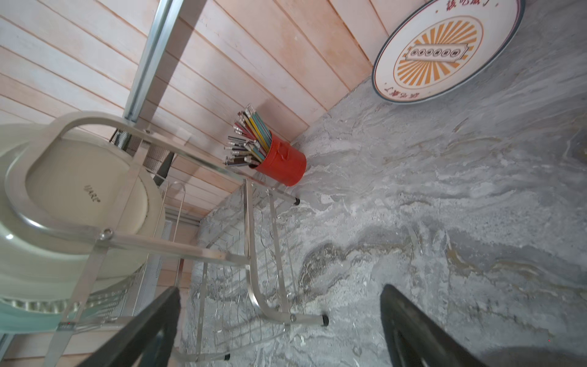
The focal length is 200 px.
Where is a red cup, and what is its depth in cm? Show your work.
Position in the image: (282, 166)
Edges: (275, 179), (291, 146)
Span in pixels = √((291 − 275)² + (179 − 146)²) = 37 px
Physical span ≈ 8.3 cm
Distance from the camera = focal length × physical span / span in pixels = 200 × 8.3 / 37 = 44.9 cm
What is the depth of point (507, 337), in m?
0.200
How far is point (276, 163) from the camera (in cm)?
46.4
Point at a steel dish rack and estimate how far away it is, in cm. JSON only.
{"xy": [261, 306], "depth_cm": 27.6}
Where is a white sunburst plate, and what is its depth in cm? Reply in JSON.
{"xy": [455, 35], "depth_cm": 33.7}
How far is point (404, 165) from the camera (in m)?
0.331
